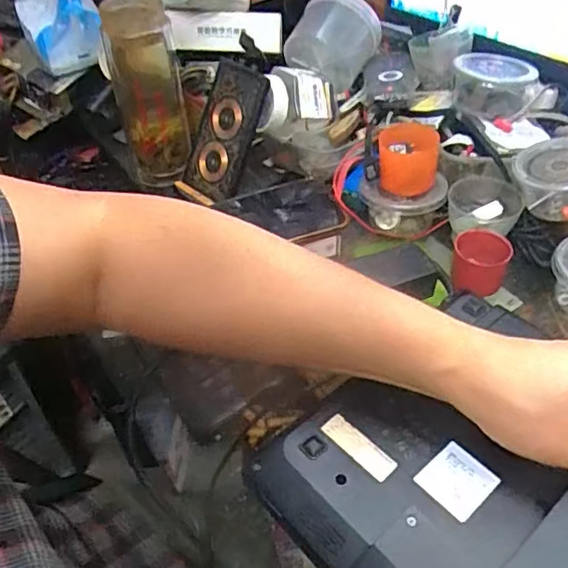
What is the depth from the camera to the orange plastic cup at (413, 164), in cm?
51.9
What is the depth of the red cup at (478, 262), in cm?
48.5
